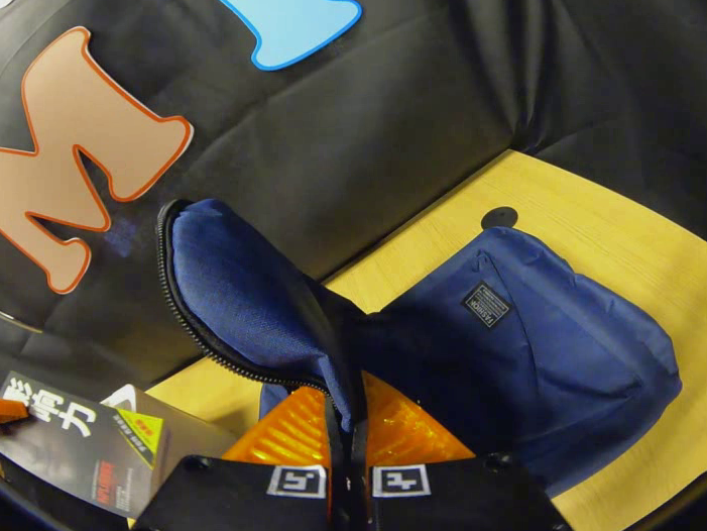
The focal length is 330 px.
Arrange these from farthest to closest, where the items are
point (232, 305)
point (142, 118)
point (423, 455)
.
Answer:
point (142, 118)
point (232, 305)
point (423, 455)

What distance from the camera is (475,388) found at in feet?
0.747

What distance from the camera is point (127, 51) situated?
206 millimetres

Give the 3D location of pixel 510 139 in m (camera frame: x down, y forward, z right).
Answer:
(-0.222, 0.430, 0.253)

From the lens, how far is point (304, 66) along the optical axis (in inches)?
11.26

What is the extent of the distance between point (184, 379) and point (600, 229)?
0.775 m

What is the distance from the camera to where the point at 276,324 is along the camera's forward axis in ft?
0.351

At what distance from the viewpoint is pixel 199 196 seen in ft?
1.151

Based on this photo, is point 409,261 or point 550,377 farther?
point 409,261

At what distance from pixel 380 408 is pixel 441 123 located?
0.401 metres

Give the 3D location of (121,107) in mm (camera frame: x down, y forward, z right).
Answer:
(-192, 244, -260)

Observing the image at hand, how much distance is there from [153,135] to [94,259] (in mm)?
219

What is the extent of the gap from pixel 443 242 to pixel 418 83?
0.800ft

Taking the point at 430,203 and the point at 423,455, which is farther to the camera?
the point at 430,203

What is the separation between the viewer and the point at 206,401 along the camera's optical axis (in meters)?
0.501

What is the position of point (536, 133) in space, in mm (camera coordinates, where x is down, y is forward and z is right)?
(-231, 410, 294)

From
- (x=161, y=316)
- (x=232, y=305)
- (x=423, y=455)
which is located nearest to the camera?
(x=423, y=455)

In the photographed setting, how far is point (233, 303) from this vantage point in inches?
4.13

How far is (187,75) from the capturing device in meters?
0.253

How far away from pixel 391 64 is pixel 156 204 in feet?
1.136

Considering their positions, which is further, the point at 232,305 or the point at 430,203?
the point at 430,203

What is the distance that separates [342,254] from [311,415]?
39.3 centimetres

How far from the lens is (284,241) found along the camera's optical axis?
1.435ft
